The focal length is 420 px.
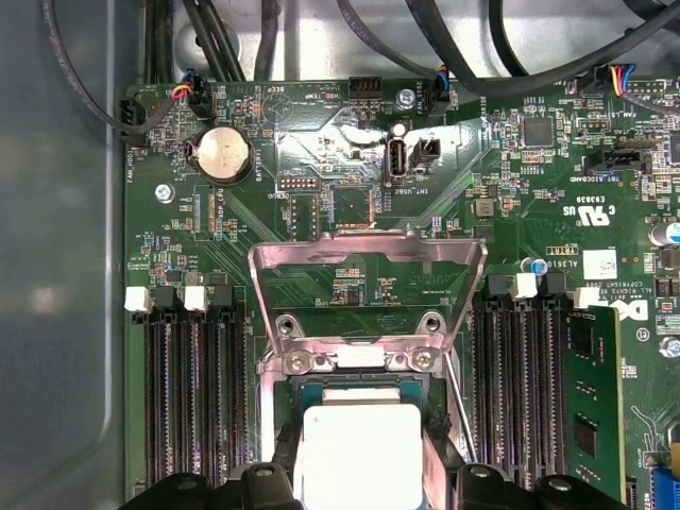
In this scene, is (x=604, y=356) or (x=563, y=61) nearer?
(x=604, y=356)

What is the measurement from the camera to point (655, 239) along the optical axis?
6.49 inches

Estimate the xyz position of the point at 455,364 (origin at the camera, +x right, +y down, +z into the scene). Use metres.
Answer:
(0.045, 0.040, 0.162)

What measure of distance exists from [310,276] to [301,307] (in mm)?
13

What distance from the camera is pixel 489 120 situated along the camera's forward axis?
167mm

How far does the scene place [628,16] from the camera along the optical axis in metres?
0.18

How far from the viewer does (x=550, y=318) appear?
6.24 inches

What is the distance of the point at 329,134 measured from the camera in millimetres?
167

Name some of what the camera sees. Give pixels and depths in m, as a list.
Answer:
- motherboard [318,159]: 0.166 m
- load plate [368,260]: 0.165 m

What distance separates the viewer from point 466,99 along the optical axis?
0.17 m

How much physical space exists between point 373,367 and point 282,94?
11.2 cm

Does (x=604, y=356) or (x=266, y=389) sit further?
(x=266, y=389)

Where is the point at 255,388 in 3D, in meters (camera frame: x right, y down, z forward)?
(-0.032, 0.049, 0.161)

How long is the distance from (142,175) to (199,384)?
0.277 feet

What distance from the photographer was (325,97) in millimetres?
167

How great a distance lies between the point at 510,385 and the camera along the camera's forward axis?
0.526ft

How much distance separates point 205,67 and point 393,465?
18.0 centimetres
